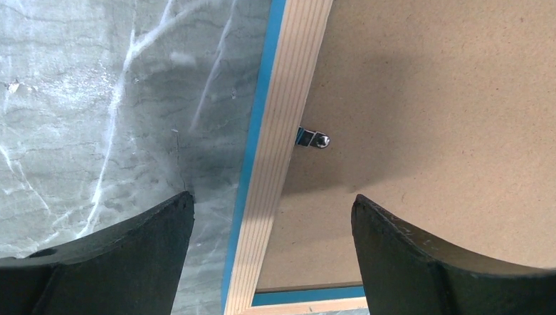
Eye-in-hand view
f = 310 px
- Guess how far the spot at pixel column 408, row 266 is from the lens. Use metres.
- Approximately 0.080 m.
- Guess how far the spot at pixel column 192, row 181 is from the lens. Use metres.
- Approximately 0.148 m.
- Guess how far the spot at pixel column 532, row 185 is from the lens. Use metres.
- Approximately 0.211 m.
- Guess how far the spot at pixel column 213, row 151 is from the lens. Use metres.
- Approximately 0.141 m.
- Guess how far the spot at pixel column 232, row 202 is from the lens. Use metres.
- Approximately 0.160 m.
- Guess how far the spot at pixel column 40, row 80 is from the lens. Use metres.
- Approximately 0.111 m.
